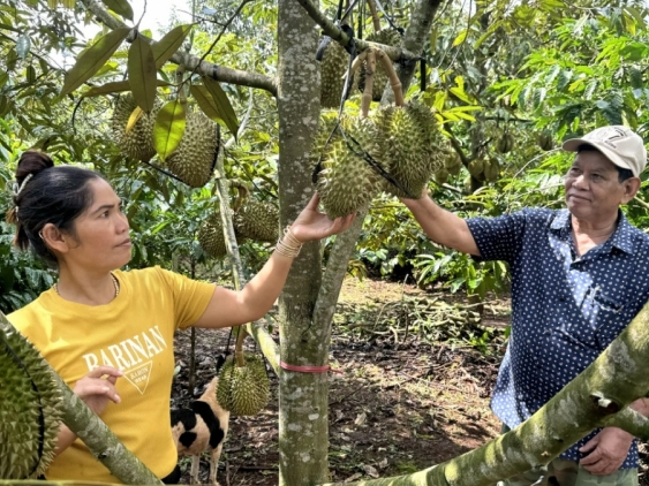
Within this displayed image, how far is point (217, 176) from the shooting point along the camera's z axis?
230cm

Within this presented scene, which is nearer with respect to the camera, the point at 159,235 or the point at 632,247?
the point at 632,247

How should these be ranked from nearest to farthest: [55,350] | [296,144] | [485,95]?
1. [55,350]
2. [296,144]
3. [485,95]

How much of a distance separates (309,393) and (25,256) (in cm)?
209

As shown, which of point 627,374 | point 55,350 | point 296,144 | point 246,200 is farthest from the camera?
point 246,200

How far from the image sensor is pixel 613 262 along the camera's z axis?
1.70 meters

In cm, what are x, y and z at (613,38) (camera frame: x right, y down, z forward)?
(125, -88, 262)

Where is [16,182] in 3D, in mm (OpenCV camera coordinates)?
(-813, -160, 1510)

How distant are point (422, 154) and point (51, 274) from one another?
9.18 feet

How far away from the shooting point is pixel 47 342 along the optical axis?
4.05ft

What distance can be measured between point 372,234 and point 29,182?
8.70 feet

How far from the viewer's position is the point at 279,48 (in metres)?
1.61

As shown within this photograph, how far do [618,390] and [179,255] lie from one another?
373 centimetres

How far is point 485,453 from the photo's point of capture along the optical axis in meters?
0.84

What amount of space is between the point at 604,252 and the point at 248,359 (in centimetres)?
156

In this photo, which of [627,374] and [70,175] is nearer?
[627,374]

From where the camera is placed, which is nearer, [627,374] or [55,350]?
[627,374]

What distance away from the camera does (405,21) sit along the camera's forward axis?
4.20 meters

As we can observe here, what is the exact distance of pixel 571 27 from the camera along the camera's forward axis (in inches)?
131

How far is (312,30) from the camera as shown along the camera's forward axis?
1.59 meters

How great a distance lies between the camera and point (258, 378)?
2583 mm

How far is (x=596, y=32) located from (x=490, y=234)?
2.04 m

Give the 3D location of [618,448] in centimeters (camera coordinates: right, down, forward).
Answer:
(80, 56, 166)
